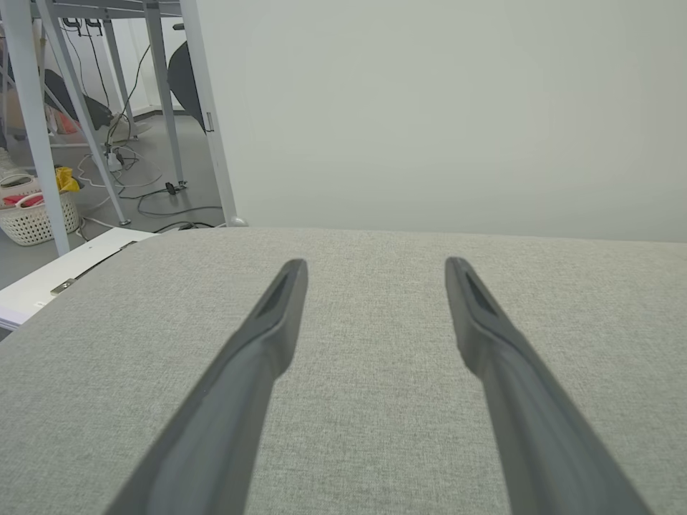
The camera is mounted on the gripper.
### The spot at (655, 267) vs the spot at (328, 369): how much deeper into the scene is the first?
9.3 cm.

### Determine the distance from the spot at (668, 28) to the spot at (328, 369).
65.1 cm.

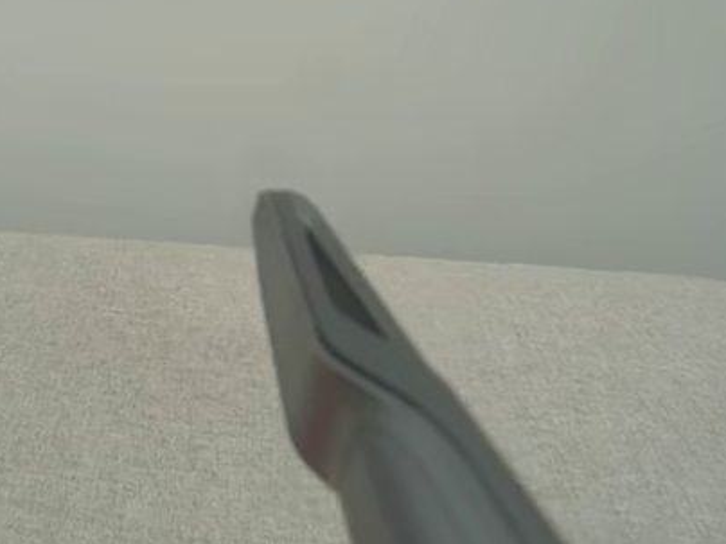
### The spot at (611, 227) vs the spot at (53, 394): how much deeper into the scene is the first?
36.8 cm.

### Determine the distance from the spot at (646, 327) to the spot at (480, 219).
23.9 cm.

